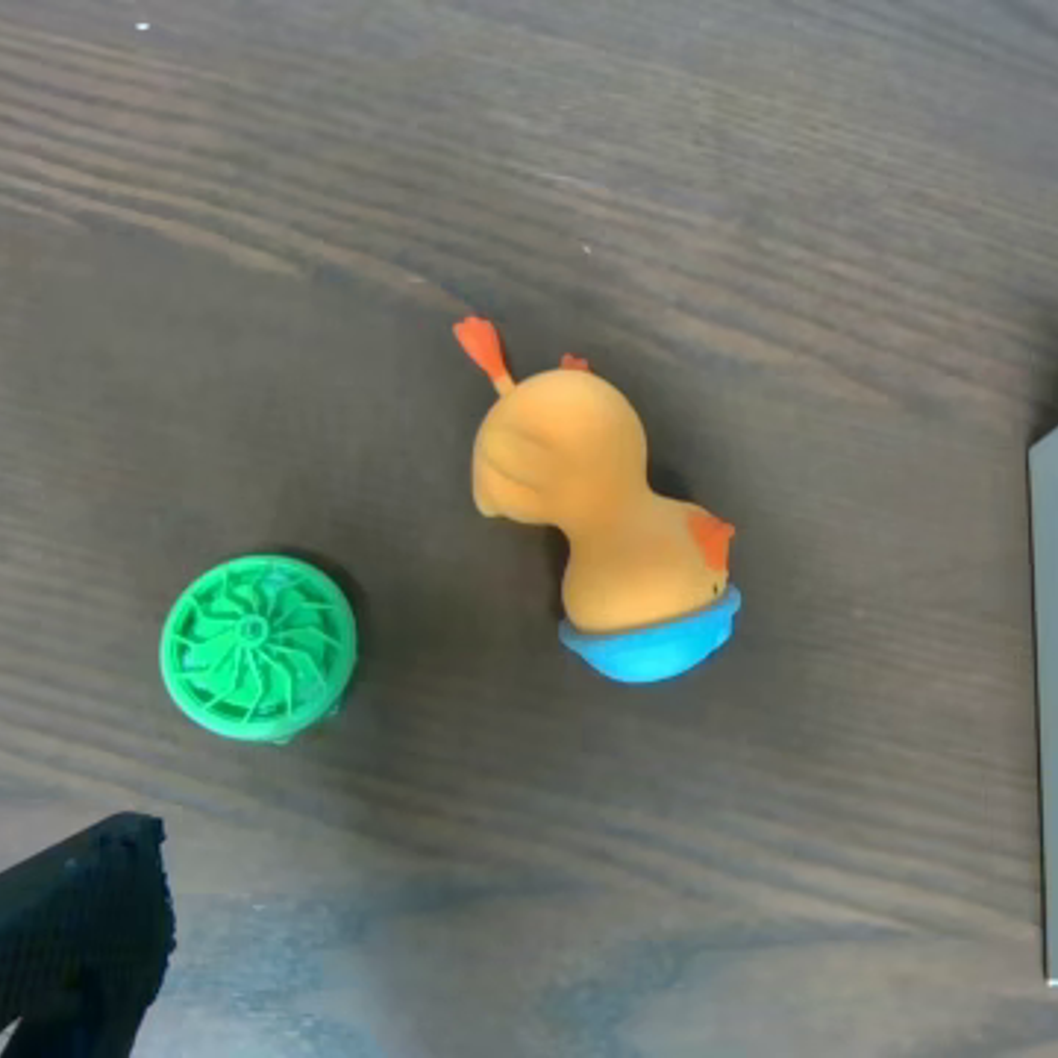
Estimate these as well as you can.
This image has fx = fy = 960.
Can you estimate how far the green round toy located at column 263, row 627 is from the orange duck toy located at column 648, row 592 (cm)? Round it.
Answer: Around 11 cm
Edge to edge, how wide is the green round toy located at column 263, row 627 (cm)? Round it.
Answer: Around 5 cm
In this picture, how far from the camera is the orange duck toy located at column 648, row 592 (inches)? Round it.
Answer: Around 10 in
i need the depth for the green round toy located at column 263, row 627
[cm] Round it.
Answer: Around 26 cm
